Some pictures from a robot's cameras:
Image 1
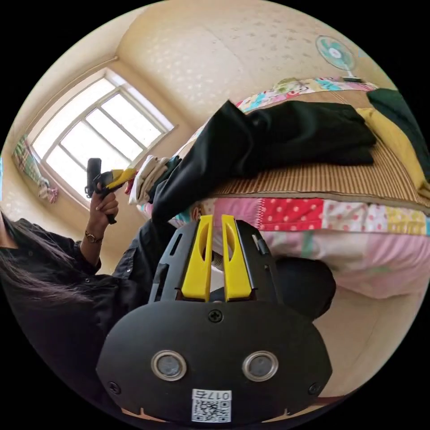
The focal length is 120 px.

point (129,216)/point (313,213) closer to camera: point (313,213)
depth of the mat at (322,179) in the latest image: 0.129 meters
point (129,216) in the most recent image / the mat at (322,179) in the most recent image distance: 1.692 meters
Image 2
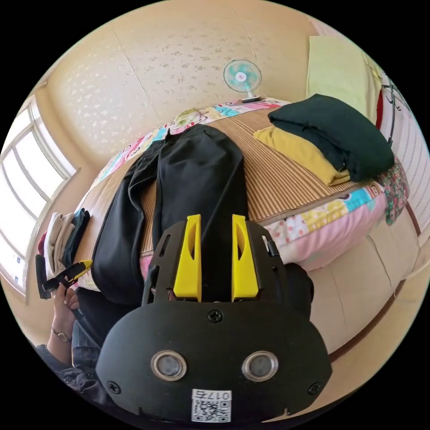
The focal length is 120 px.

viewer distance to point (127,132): 0.932 meters
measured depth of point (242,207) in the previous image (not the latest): 0.203 meters
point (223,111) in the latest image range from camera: 0.708 meters
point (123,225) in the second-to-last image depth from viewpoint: 1.314 meters
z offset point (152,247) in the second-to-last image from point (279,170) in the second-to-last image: 0.224 meters
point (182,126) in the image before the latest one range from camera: 1.407 meters
